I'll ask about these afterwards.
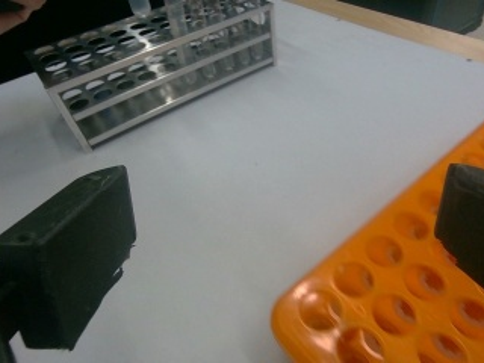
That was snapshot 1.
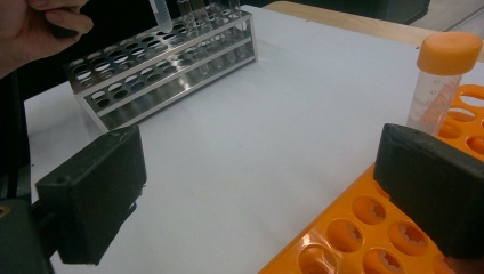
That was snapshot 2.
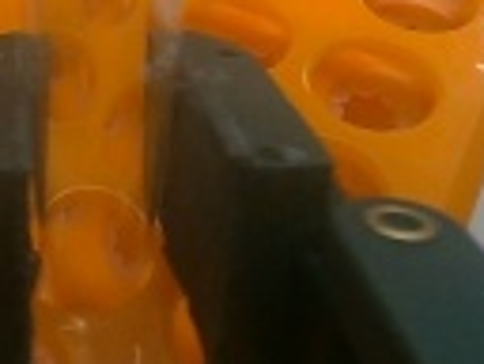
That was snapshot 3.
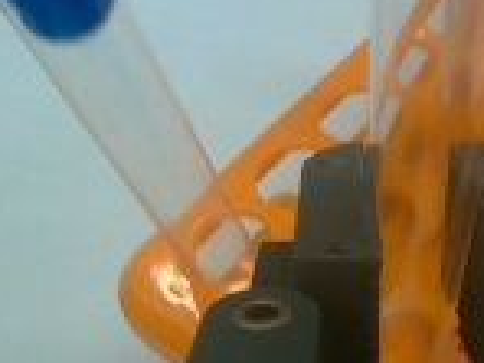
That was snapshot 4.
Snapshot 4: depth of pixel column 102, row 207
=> 0.232 m.
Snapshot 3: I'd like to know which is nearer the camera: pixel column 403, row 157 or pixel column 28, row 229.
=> Pixel column 28, row 229.
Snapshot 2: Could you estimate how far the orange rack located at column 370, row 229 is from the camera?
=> 0.136 m.
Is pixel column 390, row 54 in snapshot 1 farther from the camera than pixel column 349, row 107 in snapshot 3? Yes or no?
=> Yes.
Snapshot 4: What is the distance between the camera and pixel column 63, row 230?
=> 0.229 m.
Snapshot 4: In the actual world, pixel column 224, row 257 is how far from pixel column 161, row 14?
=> 0.192 m.
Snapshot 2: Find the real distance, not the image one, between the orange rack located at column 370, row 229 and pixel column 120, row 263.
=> 0.188 m.
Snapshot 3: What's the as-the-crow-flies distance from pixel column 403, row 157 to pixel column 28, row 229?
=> 0.062 m.
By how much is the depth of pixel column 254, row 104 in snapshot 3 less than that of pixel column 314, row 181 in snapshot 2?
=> 0.135 m.
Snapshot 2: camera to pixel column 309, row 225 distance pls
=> 0.146 m.
